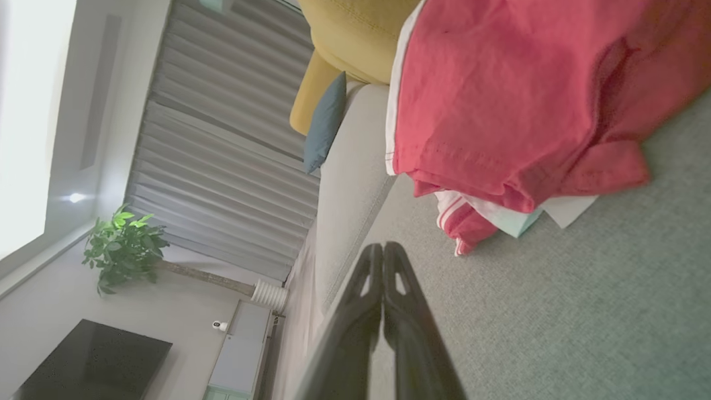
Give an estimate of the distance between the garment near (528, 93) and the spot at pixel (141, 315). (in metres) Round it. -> 3.8 m
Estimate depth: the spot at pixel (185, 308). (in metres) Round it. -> 3.4 m
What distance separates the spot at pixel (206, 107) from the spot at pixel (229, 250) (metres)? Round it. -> 1.7 m
